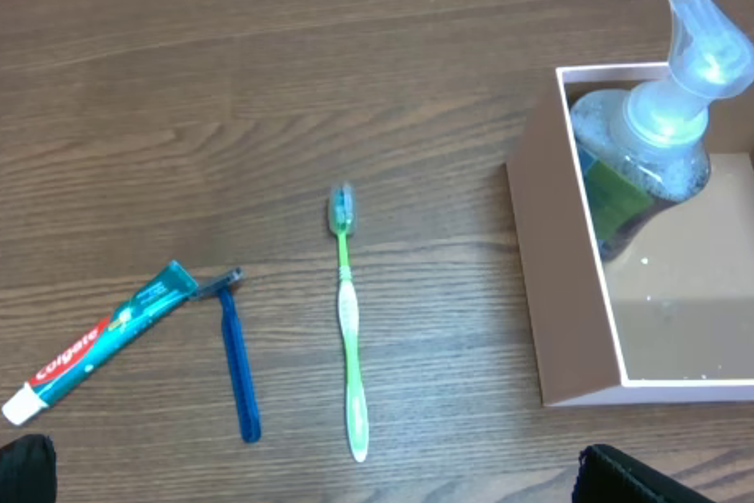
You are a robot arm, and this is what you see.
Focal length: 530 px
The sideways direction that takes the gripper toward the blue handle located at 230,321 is left.
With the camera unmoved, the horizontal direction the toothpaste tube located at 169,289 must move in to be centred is right.
